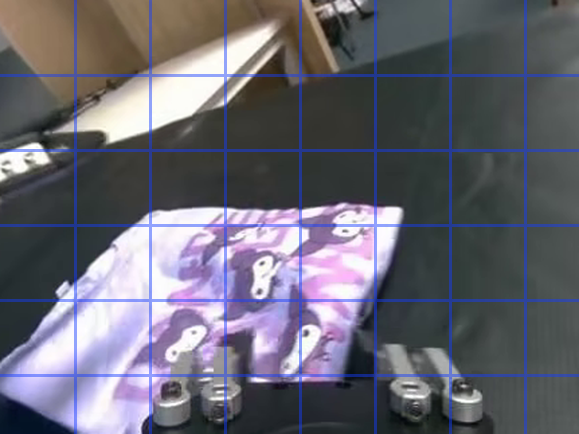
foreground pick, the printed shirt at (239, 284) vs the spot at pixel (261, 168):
printed shirt at (239, 284)
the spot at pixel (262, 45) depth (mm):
1063
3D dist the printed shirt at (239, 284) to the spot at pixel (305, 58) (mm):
1052
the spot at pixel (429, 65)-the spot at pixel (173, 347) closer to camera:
spot at pixel (173, 347)
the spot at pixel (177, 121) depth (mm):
762
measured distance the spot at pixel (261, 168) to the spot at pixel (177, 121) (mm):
353
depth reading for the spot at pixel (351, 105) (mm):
486
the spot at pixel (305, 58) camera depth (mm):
1209
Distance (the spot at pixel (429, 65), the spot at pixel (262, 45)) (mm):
673
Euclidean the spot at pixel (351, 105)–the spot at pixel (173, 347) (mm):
326
